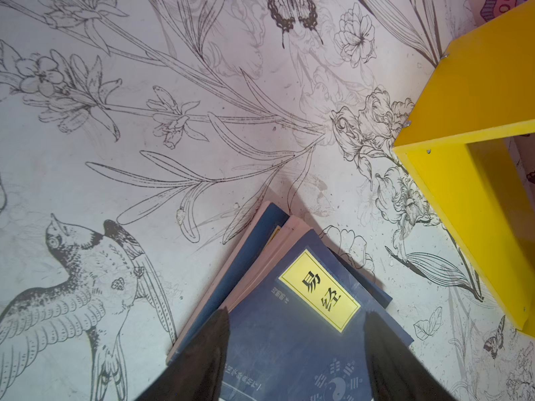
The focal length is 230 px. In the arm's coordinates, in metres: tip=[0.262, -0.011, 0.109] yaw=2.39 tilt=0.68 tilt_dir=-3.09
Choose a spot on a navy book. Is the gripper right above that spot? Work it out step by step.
Navy book: pixel (296, 341)
Spot straight below the gripper: (235, 268)
Gap right in the image ≈ 0.048 m
Gap up in the image ≈ -0.062 m
Image right, in the arm's axes = (cos(yaw), sin(yaw)) = (cos(2.39), sin(2.39)) = (-0.731, 0.683)
Image up, in the arm's axes = (-sin(yaw), cos(yaw)) = (-0.683, -0.731)
Move = gap right · image right + gap up · image up = 0.048 · (-0.731, 0.683) + (-0.062) · (-0.683, -0.731) = (0.007, 0.078) m
Goal = tip + move = (0.262, -0.011) + (0.007, 0.078) = (0.269, 0.067) m
Distance to move = √(0.007² + 0.078²) = 0.078 m
Lined up (within 0.02 m)? 0.078 ≥ 0.02, so no
